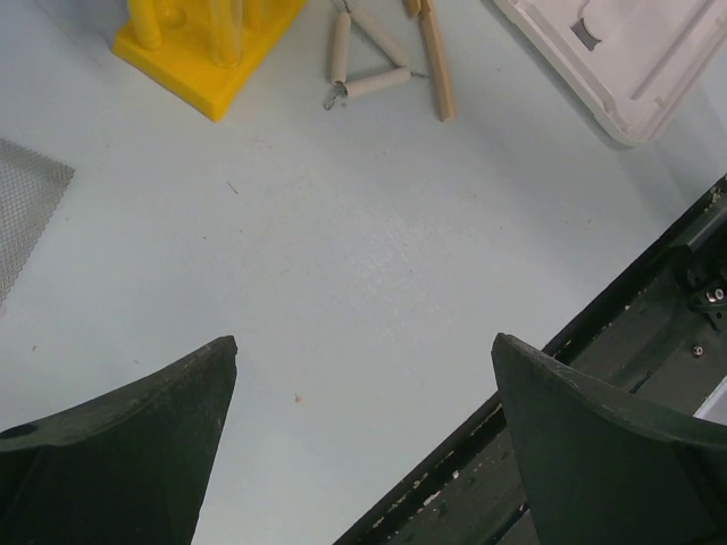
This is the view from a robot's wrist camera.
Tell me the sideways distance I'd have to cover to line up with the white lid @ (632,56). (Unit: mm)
252 mm to the right
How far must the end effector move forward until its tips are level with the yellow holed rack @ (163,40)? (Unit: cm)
21.6 cm
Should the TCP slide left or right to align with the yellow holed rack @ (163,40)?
Left
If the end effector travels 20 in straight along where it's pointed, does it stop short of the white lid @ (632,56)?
Nope
